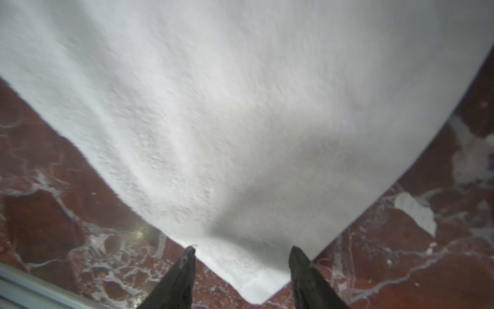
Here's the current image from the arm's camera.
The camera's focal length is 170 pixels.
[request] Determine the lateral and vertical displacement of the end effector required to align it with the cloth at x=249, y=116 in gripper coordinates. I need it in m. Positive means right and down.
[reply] 0.006, -0.062
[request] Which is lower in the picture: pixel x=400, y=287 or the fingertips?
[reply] pixel x=400, y=287
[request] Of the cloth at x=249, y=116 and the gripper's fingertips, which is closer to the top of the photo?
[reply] the cloth at x=249, y=116
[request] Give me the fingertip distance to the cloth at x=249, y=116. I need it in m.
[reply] 0.071
